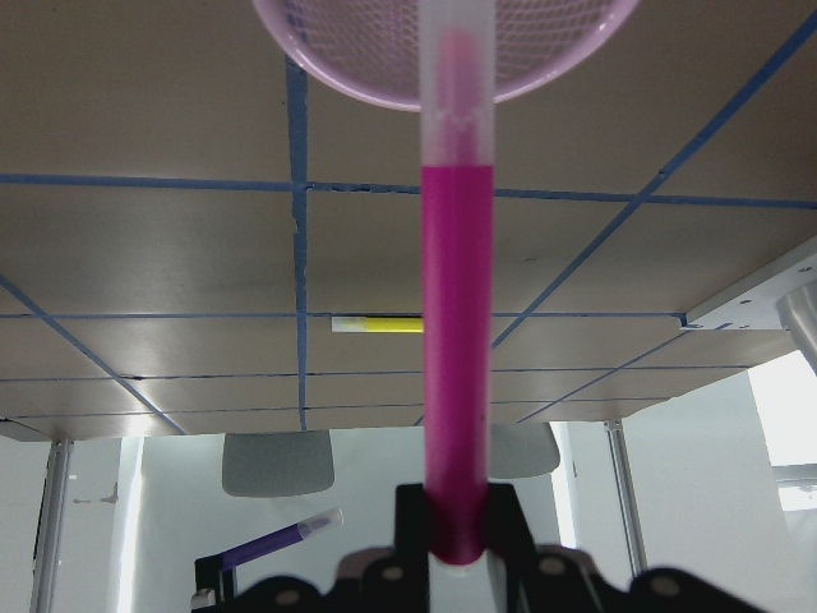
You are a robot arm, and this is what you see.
The distance from the fingertips to the pink pen near (x=455, y=26) is twelve centimetres.
